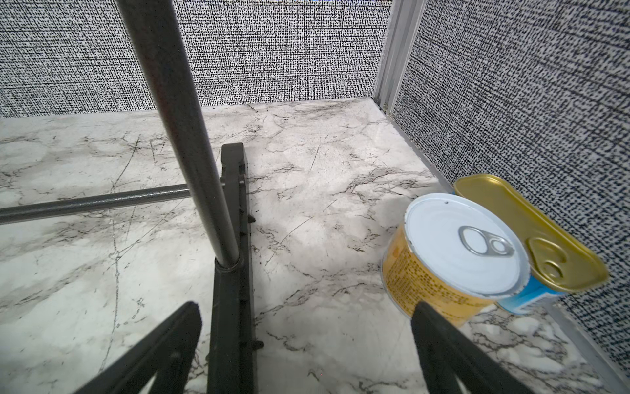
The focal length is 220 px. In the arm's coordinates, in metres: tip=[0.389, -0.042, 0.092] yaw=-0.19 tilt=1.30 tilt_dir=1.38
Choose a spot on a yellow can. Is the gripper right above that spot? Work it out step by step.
Yellow can: at (456, 263)
Spot straight below the gripper: (306, 365)
Error right in the picture ≈ 0.091 m
Error up in the picture ≈ 0.038 m
Picture right, in the arm's axes = (cos(yaw), sin(yaw)) = (cos(-0.19), sin(-0.19)) = (0.982, -0.189)
Picture up, in the arm's axes = (-sin(yaw), cos(yaw)) = (0.189, 0.982)
Move = error right × picture right + error up × picture up = 0.091 × (0.982, -0.189) + 0.038 × (0.189, 0.982) = (0.097, 0.020) m
Target = tip + move = (0.389, -0.042) + (0.097, 0.020) = (0.486, -0.022) m
Distance to move = √(0.097² + 0.020²) = 0.099 m
Lined up (within 0.02 m)? 0.099 ≥ 0.02, so no
